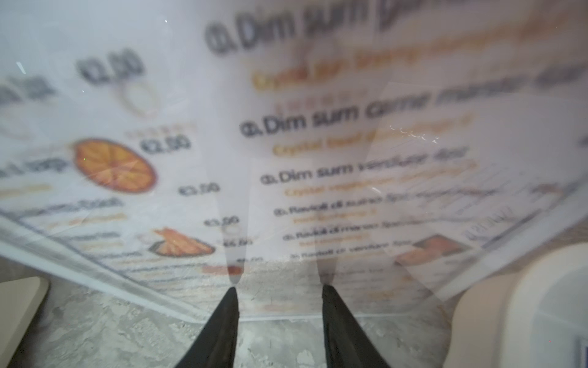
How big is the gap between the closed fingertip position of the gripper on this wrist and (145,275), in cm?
6.5

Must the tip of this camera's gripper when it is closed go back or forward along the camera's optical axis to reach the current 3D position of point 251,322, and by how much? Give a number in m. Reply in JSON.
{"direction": "forward", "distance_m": 0.065}

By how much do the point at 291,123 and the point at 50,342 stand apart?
0.962ft

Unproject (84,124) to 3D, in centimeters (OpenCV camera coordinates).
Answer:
(-3.9, -1.1, 4.1)

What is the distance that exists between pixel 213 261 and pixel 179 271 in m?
0.021

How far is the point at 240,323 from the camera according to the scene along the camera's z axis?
0.531ft

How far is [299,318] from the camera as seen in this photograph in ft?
0.505

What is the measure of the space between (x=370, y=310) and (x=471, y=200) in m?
0.111

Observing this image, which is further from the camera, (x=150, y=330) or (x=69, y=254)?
(x=150, y=330)

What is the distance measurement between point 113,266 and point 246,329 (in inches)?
4.39

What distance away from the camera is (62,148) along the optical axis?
0.044 meters

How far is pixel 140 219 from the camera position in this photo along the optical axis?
0.062 m

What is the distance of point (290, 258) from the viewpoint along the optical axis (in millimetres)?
84

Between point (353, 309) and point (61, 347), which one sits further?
point (61, 347)

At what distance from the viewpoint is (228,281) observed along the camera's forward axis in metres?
0.102

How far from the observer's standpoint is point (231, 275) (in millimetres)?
96

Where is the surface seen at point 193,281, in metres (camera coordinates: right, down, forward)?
(-0.045, 0.047, 0.103)

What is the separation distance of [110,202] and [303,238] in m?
0.058

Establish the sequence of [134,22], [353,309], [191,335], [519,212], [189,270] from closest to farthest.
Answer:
[134,22] → [519,212] → [189,270] → [353,309] → [191,335]

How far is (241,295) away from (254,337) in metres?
0.064

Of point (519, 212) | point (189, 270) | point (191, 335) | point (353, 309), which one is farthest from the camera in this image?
point (191, 335)

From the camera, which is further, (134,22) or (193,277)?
(193,277)

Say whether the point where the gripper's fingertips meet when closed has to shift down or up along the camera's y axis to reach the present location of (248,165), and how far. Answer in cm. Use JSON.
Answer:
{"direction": "up", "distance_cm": 5.4}

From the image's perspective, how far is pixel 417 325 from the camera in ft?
0.462

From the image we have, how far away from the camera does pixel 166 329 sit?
17.0 cm

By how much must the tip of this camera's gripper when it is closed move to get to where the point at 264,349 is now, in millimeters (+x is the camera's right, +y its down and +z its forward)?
(-14, 66, 57)

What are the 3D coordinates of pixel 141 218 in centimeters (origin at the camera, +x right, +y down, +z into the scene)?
(-4.2, 1.0, 6.1)
